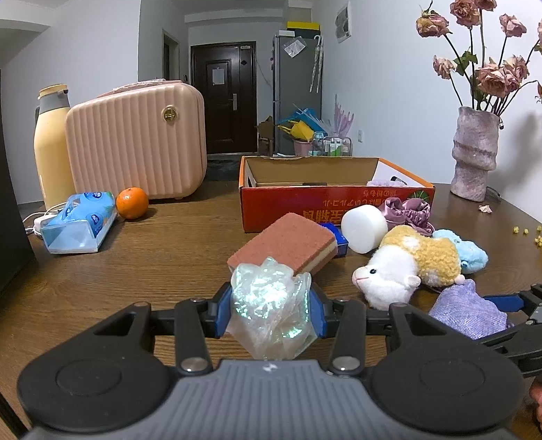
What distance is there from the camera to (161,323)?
0.307ft

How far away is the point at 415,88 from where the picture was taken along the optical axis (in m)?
1.042

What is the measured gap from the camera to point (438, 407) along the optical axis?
3.6 centimetres

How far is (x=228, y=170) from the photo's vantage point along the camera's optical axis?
1302 millimetres

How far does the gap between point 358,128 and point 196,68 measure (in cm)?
359.1

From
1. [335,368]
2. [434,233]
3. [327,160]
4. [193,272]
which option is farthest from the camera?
[327,160]

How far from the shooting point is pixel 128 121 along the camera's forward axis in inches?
16.55

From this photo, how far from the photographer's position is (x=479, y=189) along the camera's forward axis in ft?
1.703

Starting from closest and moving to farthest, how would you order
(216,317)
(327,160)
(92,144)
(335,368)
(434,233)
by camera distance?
1. (335,368)
2. (216,317)
3. (434,233)
4. (92,144)
5. (327,160)

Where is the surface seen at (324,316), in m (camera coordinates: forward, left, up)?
(0.105, -0.023, -0.041)

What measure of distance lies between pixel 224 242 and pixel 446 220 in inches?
16.53

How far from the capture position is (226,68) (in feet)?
13.394

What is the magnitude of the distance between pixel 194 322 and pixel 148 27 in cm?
331.7

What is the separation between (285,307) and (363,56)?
79.17 inches

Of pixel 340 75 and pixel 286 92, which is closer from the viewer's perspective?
pixel 340 75

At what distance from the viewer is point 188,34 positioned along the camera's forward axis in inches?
144.42

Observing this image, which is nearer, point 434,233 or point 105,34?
point 434,233

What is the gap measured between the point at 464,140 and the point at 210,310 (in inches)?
27.43

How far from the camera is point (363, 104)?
1.711m

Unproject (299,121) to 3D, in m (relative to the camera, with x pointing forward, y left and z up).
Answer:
(2.624, -0.306, 1.049)

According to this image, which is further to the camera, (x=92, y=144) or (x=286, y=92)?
(x=286, y=92)

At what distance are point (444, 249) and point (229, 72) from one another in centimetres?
481.4

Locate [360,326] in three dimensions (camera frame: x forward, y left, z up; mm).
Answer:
(80, -31, -37)
